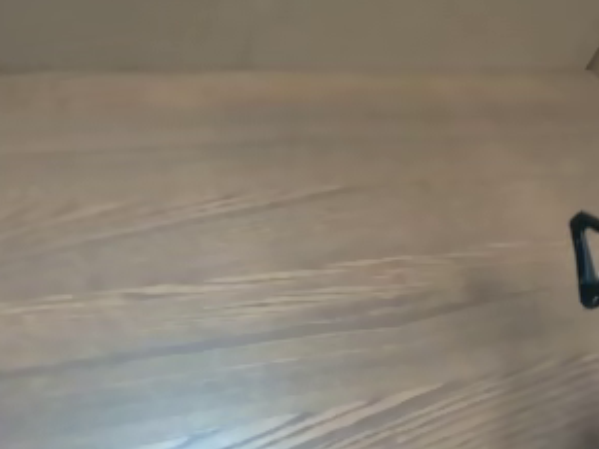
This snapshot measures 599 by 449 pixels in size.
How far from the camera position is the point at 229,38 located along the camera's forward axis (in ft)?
3.027

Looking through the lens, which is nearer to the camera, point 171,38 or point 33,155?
point 33,155

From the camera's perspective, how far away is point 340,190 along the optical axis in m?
0.837

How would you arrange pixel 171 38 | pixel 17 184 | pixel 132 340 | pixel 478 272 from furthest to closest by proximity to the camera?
pixel 171 38 → pixel 478 272 → pixel 17 184 → pixel 132 340

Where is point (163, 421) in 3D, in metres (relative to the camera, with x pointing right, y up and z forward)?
(-0.117, -0.169, 0.568)

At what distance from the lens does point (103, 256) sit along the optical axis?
2.206 feet

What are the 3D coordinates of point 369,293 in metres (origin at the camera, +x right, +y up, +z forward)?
(0.075, -0.075, 0.729)

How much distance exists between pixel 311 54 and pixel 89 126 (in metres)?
0.361

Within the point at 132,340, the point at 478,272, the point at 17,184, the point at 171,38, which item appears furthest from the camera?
the point at 171,38

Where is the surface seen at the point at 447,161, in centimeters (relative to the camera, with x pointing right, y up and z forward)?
(20.5, 8.7, 94.1)

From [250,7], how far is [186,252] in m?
0.377

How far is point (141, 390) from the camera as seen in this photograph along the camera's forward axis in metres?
0.582

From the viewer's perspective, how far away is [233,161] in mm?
822

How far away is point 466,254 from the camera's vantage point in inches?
32.11

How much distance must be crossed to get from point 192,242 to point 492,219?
1.305ft

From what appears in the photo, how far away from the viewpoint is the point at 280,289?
2.303ft

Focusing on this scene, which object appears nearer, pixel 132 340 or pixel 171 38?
pixel 132 340

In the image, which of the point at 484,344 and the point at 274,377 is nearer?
the point at 274,377

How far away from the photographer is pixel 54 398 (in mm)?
555

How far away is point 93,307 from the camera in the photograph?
62.7cm

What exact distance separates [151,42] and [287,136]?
22.0 cm

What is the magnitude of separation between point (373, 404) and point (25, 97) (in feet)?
1.800

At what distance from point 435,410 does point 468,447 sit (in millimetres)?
44
